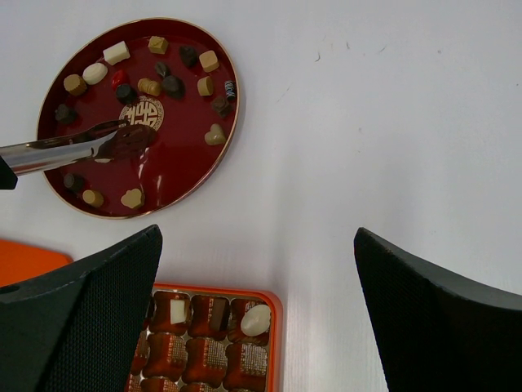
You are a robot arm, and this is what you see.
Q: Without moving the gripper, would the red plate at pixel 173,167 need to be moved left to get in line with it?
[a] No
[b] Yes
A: [a] No
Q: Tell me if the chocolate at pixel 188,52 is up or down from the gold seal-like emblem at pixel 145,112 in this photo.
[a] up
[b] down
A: [a] up
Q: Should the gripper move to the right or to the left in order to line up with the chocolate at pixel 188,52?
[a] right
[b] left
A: [b] left
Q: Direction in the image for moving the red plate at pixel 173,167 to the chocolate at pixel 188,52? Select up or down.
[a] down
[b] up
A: [b] up
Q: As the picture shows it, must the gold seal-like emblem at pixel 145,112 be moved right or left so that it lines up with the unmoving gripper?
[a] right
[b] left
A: [a] right
